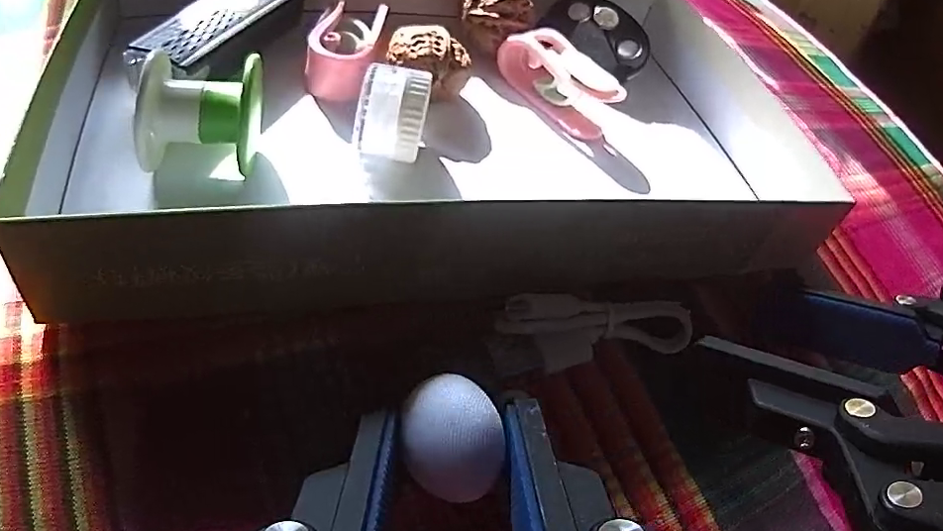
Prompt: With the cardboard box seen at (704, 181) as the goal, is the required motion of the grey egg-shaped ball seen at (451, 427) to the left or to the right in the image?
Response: right

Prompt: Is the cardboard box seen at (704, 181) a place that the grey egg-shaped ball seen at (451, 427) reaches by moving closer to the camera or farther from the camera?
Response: farther

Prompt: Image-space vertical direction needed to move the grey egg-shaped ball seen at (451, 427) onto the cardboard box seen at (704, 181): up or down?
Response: up

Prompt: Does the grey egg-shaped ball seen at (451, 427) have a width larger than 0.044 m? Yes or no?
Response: no

